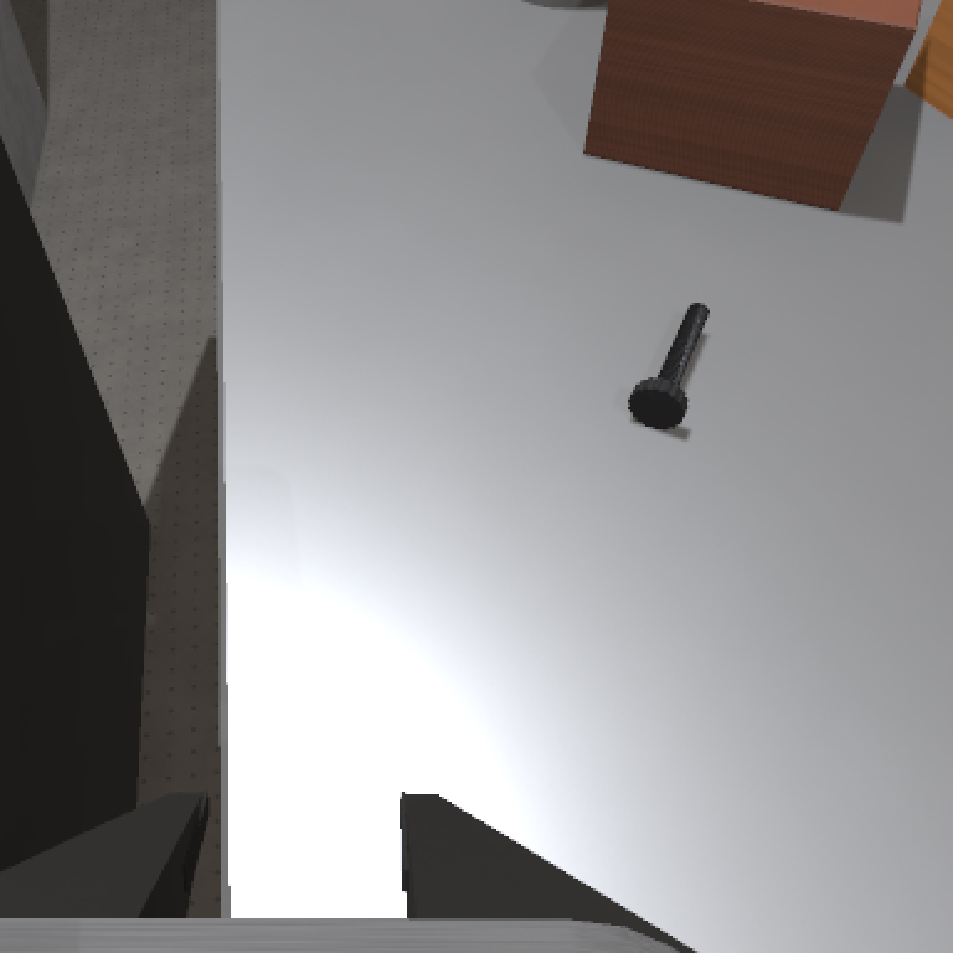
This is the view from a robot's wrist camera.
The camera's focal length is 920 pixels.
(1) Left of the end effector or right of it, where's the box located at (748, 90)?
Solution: right
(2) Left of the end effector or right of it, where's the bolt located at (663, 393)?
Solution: right
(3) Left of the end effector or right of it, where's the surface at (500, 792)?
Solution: right
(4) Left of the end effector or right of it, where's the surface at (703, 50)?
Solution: right
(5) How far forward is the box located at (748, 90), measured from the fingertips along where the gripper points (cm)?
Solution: 18.1 cm
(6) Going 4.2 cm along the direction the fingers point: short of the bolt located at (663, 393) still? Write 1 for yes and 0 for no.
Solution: 1
